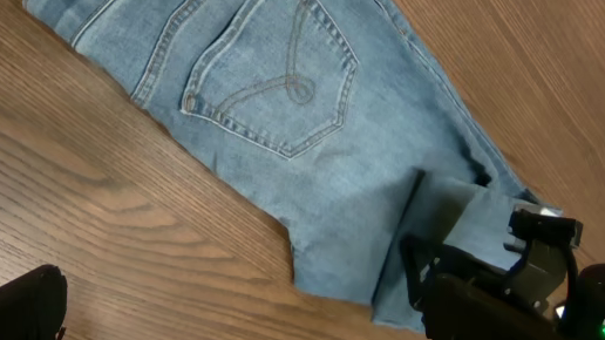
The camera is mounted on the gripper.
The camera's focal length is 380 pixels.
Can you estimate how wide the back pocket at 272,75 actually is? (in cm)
approx. 13.6 centimeters
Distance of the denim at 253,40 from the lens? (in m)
approx. 0.316 meters
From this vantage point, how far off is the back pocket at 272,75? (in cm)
approx. 32.4 centimeters
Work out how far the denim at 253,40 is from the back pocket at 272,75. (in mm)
approx. 33 millimeters
